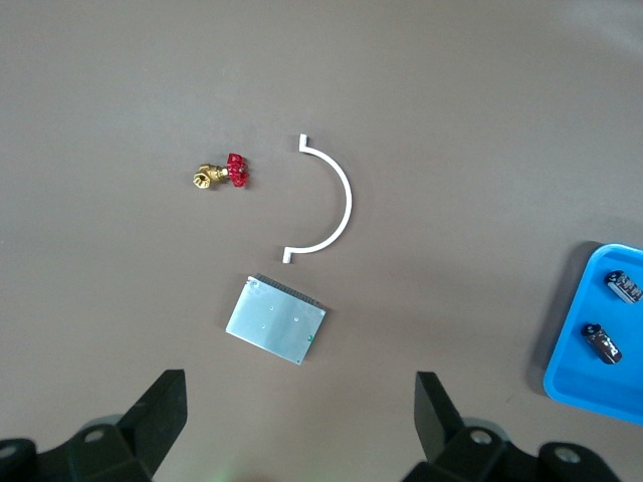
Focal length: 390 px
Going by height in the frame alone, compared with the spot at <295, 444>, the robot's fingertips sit higher.
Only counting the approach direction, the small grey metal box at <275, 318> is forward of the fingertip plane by 430 millimeters.
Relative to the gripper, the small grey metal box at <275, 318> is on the left.
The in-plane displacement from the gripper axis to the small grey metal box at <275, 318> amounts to 66 millimeters to the left and 89 millimeters down.
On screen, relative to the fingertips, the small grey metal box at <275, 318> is higher.
